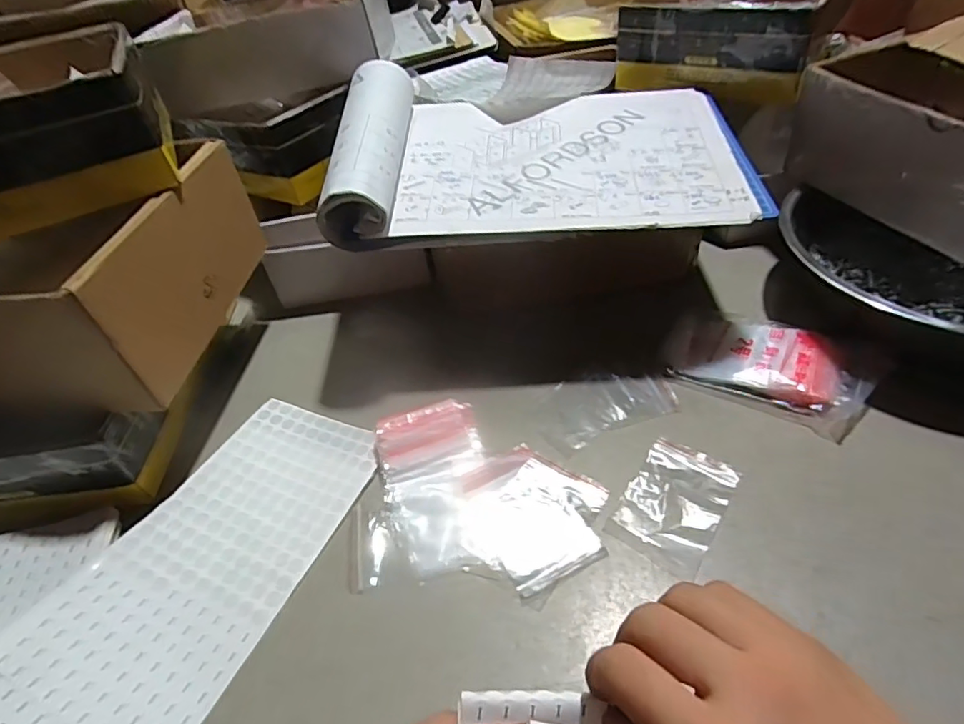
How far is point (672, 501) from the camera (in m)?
0.364
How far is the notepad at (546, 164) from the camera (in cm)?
44.8
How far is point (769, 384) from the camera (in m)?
0.426
